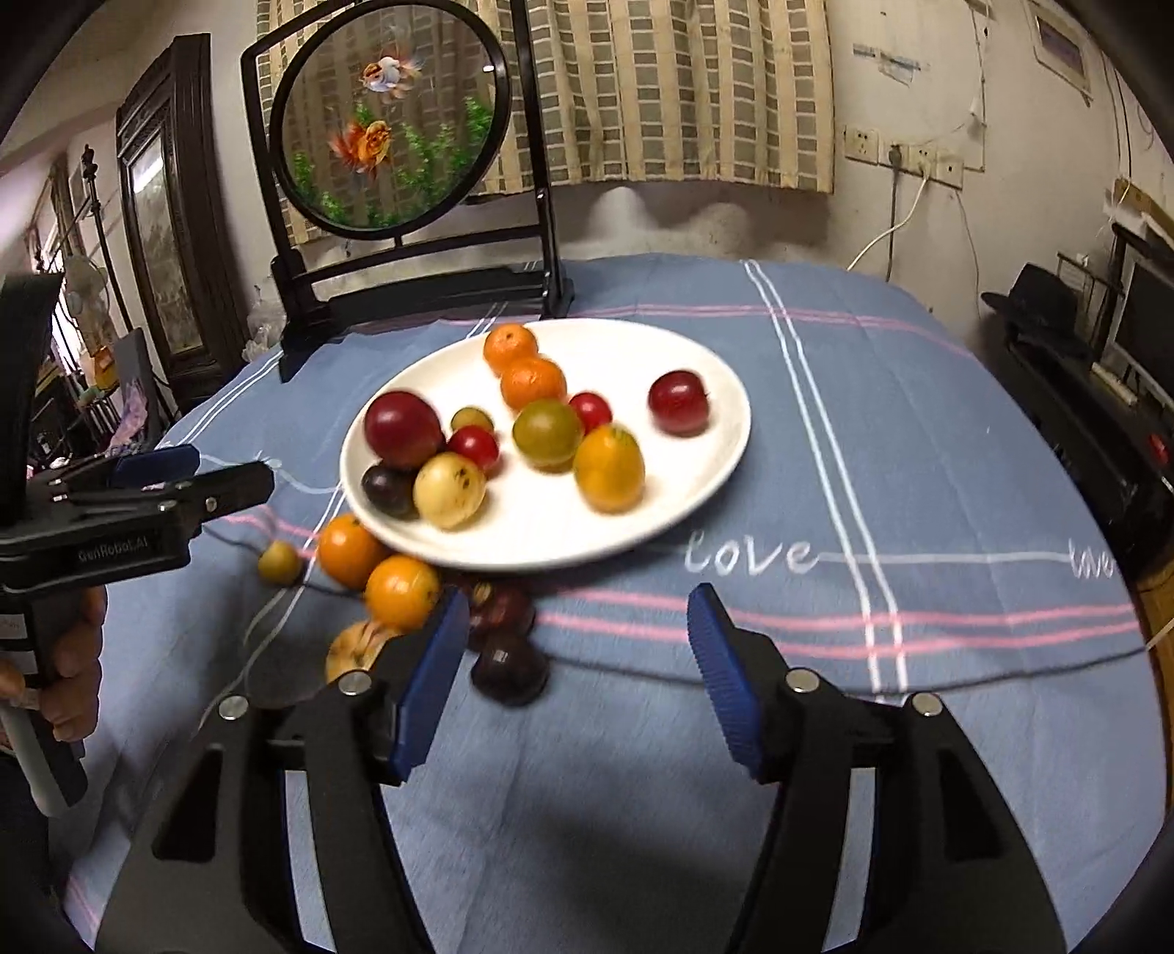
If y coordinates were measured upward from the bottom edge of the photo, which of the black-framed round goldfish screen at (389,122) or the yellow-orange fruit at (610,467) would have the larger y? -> The black-framed round goldfish screen.
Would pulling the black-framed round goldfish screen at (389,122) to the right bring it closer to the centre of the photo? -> Yes.
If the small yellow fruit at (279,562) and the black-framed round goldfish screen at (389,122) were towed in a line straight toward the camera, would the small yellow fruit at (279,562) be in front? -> Yes.
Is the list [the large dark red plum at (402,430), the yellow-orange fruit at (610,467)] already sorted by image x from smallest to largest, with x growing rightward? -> Yes.
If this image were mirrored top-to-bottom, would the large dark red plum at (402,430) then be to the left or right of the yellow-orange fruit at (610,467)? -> Left.
